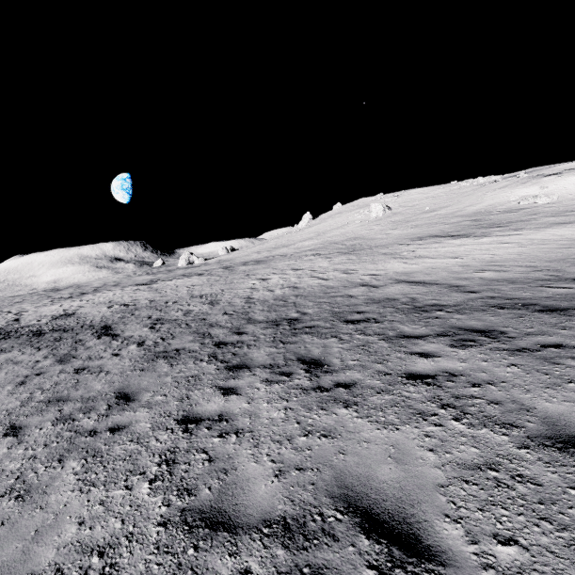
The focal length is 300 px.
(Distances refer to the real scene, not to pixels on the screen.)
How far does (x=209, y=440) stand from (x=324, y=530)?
225cm

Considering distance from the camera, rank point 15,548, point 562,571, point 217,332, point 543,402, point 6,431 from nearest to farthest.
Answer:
point 562,571, point 15,548, point 543,402, point 6,431, point 217,332

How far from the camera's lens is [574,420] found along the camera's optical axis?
12.3ft

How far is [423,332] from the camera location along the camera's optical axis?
24.9 feet

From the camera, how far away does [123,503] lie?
3.52 m

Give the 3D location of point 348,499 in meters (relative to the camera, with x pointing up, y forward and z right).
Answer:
(-2.23, 3.12, 0.64)

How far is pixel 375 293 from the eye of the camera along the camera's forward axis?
12.9 meters

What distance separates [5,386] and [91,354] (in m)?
2.30

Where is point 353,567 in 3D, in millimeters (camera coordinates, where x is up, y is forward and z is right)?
(-2336, 2463, 548)

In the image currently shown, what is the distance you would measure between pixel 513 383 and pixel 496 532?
289 centimetres

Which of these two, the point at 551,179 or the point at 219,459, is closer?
the point at 219,459

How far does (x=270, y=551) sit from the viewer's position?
106 inches

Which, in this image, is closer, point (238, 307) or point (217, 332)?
point (217, 332)

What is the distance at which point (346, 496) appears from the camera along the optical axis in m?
3.16

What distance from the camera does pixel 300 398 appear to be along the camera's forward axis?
209 inches

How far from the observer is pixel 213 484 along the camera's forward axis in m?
3.61

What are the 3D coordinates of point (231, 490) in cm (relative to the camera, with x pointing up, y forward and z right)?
(-237, 347, -65)

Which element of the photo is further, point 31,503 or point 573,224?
point 573,224

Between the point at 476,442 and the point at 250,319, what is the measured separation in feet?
29.6

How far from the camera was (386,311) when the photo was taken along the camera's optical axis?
10.0 meters

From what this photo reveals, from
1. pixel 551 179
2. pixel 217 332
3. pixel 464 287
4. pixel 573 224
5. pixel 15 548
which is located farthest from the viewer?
pixel 551 179

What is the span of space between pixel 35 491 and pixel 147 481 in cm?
157

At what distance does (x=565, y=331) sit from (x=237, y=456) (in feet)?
23.3
